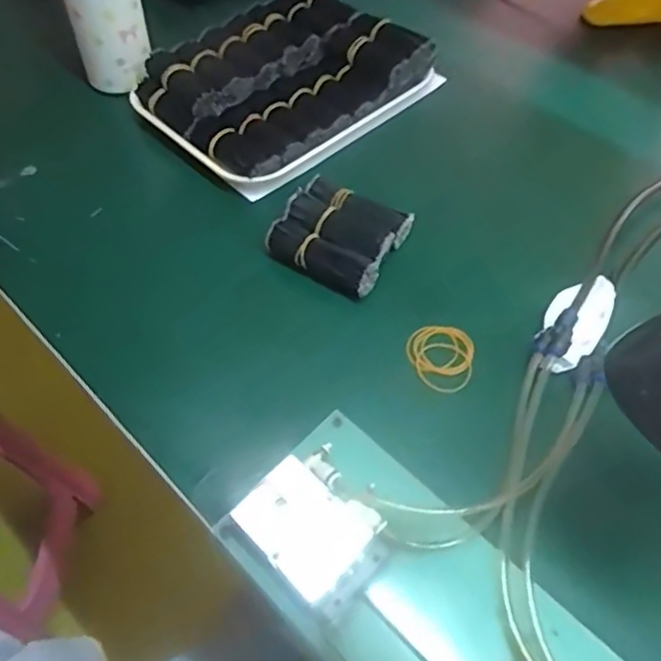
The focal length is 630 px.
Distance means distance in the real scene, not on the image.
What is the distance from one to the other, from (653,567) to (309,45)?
1.954 ft

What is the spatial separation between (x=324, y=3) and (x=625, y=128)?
1.455 ft

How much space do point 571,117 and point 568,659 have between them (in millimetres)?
738

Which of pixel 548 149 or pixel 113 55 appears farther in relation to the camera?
pixel 548 149

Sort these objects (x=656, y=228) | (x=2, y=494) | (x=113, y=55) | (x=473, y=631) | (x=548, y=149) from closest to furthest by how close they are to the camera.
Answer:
(x=473, y=631) → (x=656, y=228) → (x=113, y=55) → (x=548, y=149) → (x=2, y=494)

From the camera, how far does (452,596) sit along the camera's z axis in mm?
396

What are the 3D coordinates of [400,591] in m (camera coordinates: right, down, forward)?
(0.042, 0.157, 0.392)

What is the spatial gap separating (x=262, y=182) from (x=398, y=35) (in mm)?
270

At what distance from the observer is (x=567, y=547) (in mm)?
429

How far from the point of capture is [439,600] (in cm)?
39.4

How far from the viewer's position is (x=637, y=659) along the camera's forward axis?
39.2cm

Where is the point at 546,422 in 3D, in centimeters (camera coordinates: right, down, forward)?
(15.8, 6.6, 46.8)

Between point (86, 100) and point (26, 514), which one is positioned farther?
point (26, 514)

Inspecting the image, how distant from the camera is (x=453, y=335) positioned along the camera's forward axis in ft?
1.700

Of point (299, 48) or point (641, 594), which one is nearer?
point (641, 594)

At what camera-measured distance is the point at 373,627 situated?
38.1 centimetres

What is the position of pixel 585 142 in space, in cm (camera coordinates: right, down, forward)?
(35.9, -26.6, 87.1)

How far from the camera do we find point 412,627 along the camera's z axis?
38.4cm

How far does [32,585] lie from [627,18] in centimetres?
114.7

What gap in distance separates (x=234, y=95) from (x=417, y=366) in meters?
0.354

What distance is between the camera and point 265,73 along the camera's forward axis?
2.160 ft

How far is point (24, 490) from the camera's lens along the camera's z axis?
1.125 metres

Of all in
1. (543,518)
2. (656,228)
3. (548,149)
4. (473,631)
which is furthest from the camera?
(548,149)
